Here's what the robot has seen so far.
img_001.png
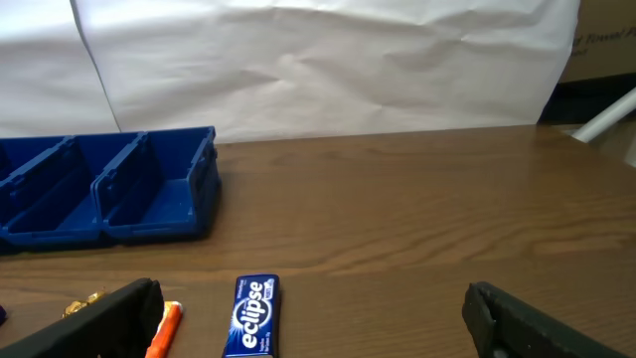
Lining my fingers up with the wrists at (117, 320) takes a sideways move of 4.7 cm left.
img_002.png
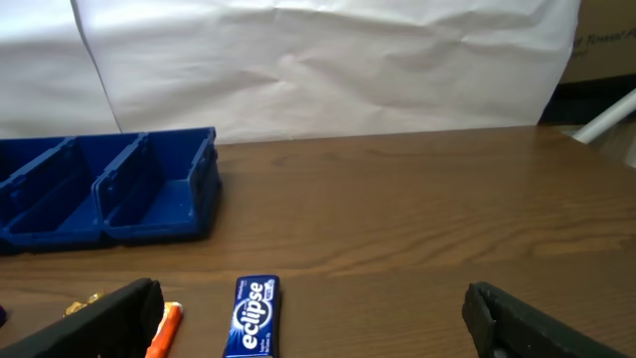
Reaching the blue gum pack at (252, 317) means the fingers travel 5.3 cm left, 14.7 cm down and 10.5 cm forward.
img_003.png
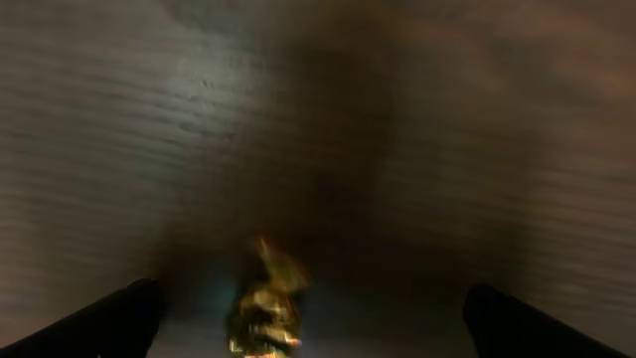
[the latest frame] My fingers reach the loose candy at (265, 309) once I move 1.5 cm left, 0.3 cm down and 0.7 cm back.
